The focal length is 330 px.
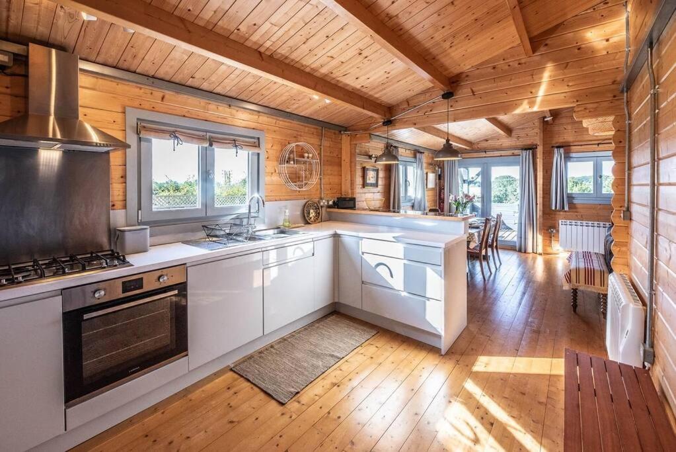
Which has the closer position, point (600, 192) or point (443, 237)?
point (443, 237)

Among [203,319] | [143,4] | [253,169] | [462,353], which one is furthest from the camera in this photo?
[253,169]

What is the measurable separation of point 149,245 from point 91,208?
48cm

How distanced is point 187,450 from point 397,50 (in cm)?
311

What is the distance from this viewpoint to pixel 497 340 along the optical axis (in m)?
3.02

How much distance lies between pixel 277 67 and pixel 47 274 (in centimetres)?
217

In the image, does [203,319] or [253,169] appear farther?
[253,169]

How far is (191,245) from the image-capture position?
8.74 ft

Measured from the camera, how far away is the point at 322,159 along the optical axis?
441 centimetres

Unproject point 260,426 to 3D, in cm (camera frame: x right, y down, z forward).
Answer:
(-47, 120, 197)

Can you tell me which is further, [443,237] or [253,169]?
[253,169]

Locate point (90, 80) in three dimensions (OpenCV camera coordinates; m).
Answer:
(-1.76, -1.03, 2.33)

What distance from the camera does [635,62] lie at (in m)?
2.14

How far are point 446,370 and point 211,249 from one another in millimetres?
2032

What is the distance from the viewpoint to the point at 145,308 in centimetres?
202

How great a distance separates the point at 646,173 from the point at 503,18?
178cm

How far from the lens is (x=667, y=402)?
1.45m

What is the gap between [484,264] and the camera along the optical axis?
19.6ft

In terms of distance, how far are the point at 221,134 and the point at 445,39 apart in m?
2.27

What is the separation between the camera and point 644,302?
202 cm

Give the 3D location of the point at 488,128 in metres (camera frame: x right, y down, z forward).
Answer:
(3.05, -1.98, 6.65)

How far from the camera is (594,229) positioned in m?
6.29

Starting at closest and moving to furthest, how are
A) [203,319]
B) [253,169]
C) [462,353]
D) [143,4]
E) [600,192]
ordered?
1. [143,4]
2. [203,319]
3. [462,353]
4. [253,169]
5. [600,192]
